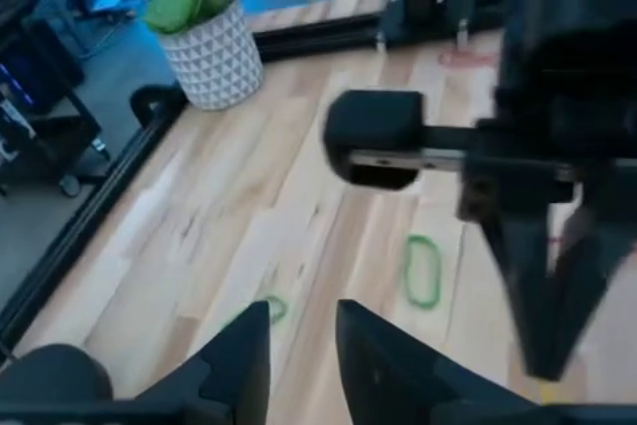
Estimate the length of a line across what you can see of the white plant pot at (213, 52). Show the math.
True size ≈ 12.6 cm
Edges: (177, 78), (254, 44)
Size in the image = √((254 - 177)² + (78 - 44)²) = 84 px
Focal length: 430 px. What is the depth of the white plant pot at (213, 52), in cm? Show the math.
Depth = focal length × true size / size in the image = 430 × 12.6 / 84 = 64.5 cm
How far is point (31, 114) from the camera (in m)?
2.841
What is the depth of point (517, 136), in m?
0.159
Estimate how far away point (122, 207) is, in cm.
59.5
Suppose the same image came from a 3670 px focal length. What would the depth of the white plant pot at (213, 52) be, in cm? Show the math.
Depth = focal length × true size / size in the image = 3670 × 12.6 / 84 = 550.5 cm
